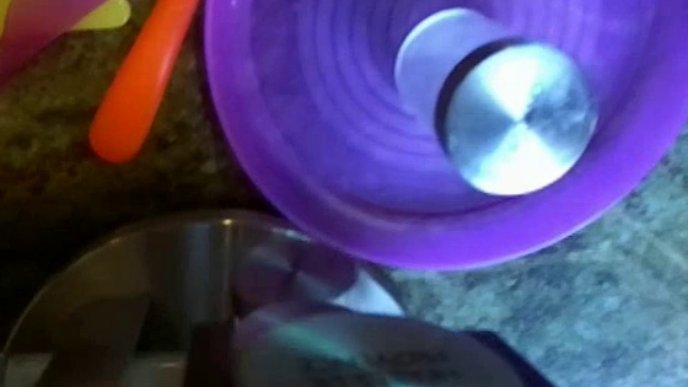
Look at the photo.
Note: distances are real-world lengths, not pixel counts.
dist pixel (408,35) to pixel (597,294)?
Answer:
It comes to 142 millimeters.
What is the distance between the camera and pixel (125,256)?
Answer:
Looks like 356 millimeters.
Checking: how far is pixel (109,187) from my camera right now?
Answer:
I'd estimate 370 millimeters.
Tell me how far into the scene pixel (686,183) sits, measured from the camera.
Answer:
That's 400 millimeters.
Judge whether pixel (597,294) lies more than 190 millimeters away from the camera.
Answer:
Yes.
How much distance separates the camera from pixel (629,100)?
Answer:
About 377 millimeters from the camera.
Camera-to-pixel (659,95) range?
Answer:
371 millimeters, roughly.
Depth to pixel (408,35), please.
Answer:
363 millimeters.
